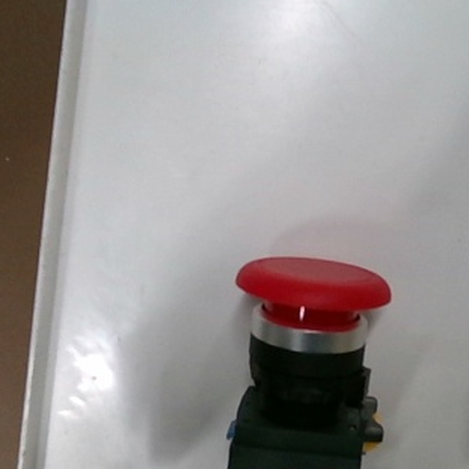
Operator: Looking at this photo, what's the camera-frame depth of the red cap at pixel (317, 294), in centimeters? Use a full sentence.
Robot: In this image, the depth of the red cap at pixel (317, 294) is roughly 13.8 centimeters.
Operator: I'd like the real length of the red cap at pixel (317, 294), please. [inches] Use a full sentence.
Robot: Tip to tip, the red cap at pixel (317, 294) measures about 1.5 inches.
